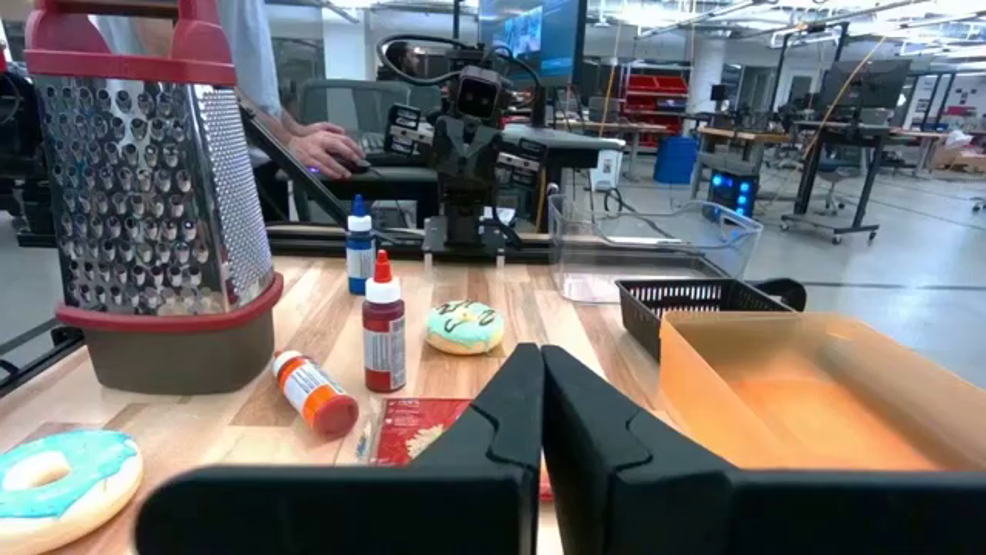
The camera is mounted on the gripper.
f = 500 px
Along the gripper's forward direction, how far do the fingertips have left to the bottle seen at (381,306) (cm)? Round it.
approx. 27 cm
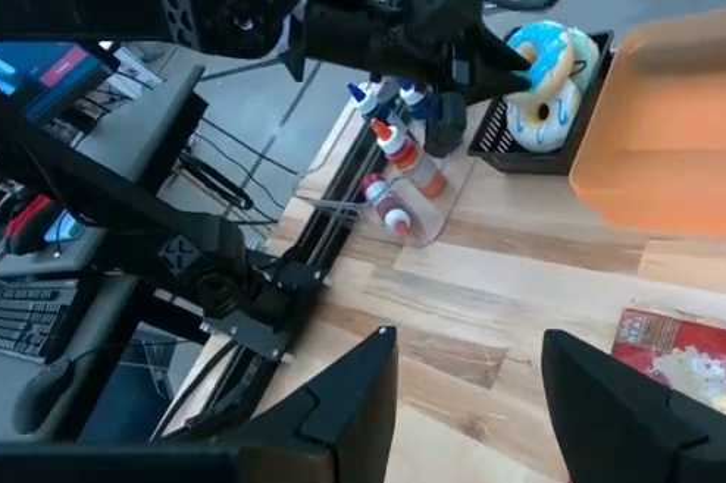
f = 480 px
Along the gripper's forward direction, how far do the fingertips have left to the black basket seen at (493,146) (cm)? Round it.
approx. 43 cm
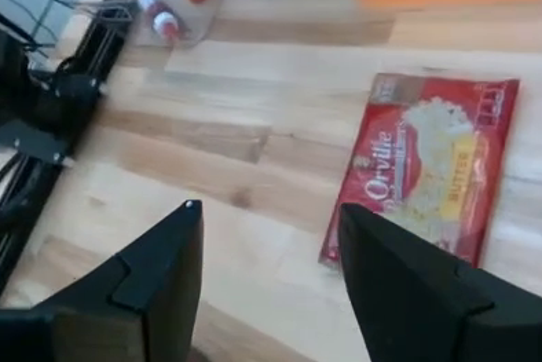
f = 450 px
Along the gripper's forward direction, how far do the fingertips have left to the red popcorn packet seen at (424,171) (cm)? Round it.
approx. 20 cm
